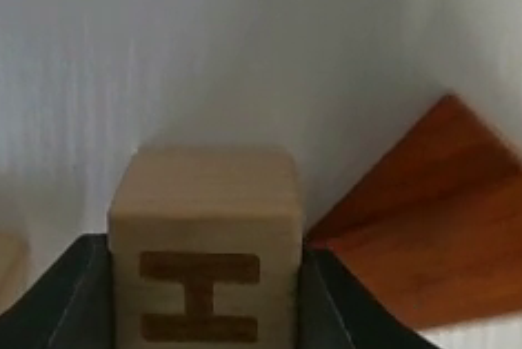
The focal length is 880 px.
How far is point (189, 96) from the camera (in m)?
0.157
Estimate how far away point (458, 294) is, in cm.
14.8
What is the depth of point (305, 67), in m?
0.155
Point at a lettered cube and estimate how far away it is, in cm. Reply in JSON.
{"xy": [203, 221], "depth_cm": 13.0}
